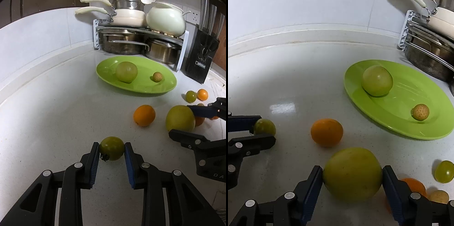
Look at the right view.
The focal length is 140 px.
What's the distance between the big yellow-green fruit at pixel column 352, row 174 and the green plate at pixel column 437, row 119? (Unit: cm)

18.7

I need to know: is the pale green fruit at pixel column 377, row 80 over 40 centimeters from the camera?

no

Which would the camera see as farther away: the pot rack at pixel column 448, row 48 or the green plate at pixel column 437, row 119?

pot rack

Report the depth value at the green grape-like fruit at pixel column 445, row 171. (Unit: cm)

12.0

Find the distance between the pot rack at pixel column 448, row 48 and the pale green fruit at pixel column 377, row 80. (Unit: cm)

26.5

